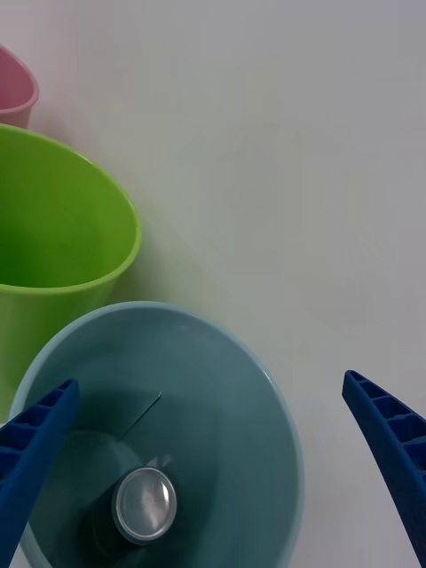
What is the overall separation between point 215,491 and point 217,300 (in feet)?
0.546

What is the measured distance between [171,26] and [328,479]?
1.440 ft

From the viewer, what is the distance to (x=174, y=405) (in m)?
0.307

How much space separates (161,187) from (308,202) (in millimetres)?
150

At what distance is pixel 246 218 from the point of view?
0.309 meters

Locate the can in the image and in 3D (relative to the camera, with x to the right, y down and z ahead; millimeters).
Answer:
[143, 506], at (-56, 185, 291)

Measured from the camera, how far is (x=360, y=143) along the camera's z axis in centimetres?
25.1

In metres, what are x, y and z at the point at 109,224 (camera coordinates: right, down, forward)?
(-0.091, -0.057, 0.320)

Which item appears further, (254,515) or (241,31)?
(241,31)

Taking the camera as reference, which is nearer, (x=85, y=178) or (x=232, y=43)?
(x=232, y=43)

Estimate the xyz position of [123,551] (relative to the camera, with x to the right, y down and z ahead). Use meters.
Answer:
(-0.072, 0.224, 0.291)

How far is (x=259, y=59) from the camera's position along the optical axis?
0.875 feet

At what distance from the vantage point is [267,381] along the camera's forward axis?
0.803ft

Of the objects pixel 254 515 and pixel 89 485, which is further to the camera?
pixel 89 485

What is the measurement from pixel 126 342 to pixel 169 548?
0.177 meters

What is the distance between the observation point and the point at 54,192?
1.054 ft

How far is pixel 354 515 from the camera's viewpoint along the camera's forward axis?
327 millimetres

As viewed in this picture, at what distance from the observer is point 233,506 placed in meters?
0.253
